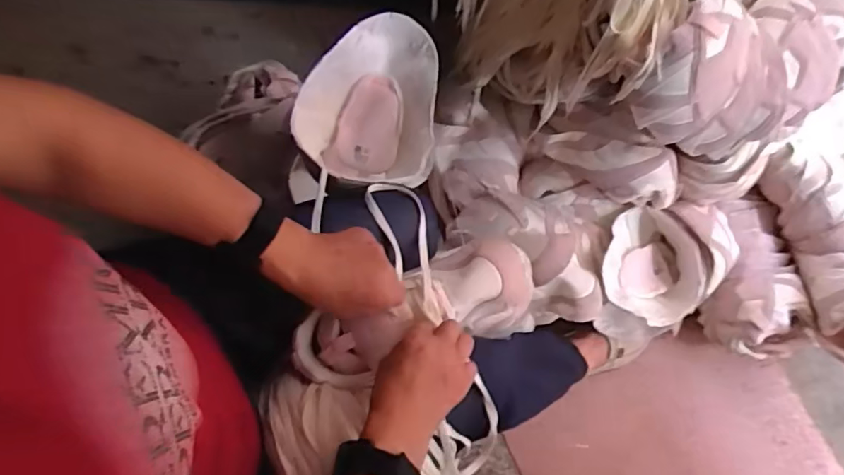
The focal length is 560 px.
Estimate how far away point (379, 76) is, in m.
0.641
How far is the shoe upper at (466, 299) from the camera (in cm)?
57.3
